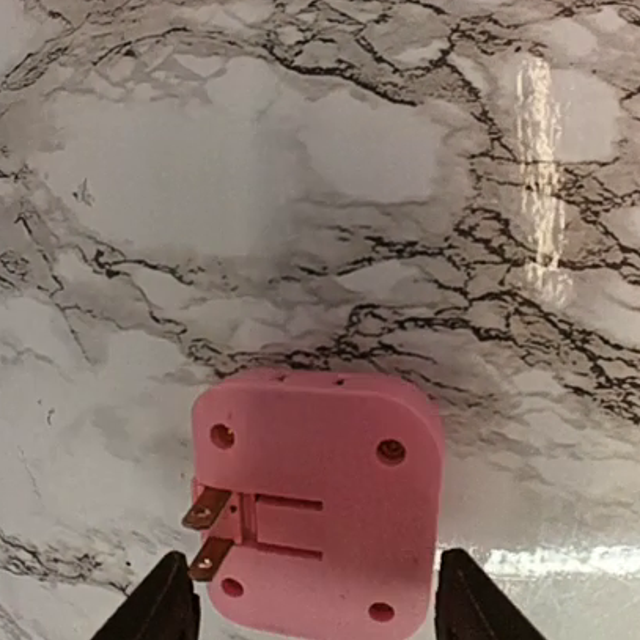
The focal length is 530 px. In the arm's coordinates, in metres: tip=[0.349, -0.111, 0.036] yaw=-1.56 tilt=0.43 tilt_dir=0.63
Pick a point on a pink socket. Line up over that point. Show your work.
Pink socket: at (326, 459)
Going straight down, the gripper lands at: (331, 545)
Gap right in the picture ≈ -0.001 m
Gap up in the picture ≈ 0.021 m
Picture right, in the arm's axes = (cos(yaw), sin(yaw)) = (cos(-1.56), sin(-1.56)) = (0.011, -1.000)
Picture up, in the arm's axes = (-sin(yaw), cos(yaw)) = (1.000, 0.011)
Move = gap right × picture right + gap up × picture up = -0.001 × (0.011, -1.000) + 0.021 × (1.000, 0.011) = (0.021, 0.001) m
Goal = tip + move = (0.349, -0.111) + (0.021, 0.001) = (0.370, -0.110) m
Distance to move = √(0.021² + 0.001²) = 0.021 m
Lined up to begin with (within 0.02 m)? 0.021 ≥ 0.02, so no
